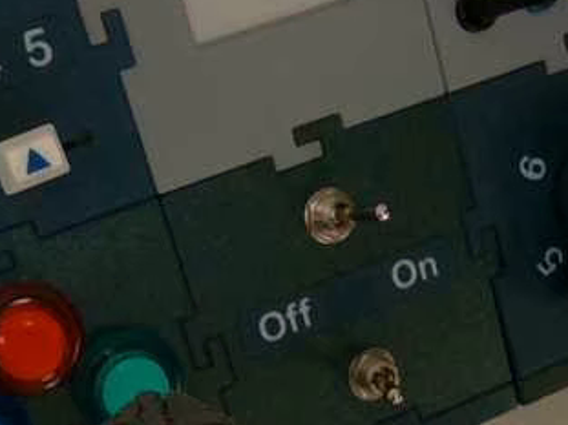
What depth does the camera see the top switch seen at (335, 216) at, in centimetres?
About 25.5 cm
Depth reading at pixel (430, 327), in centimetres?
About 27.3 cm
Tell me how far into the scene the bottom switch seen at (377, 376) sits, measured from the camera. Use centimetres.
About 26.2 cm
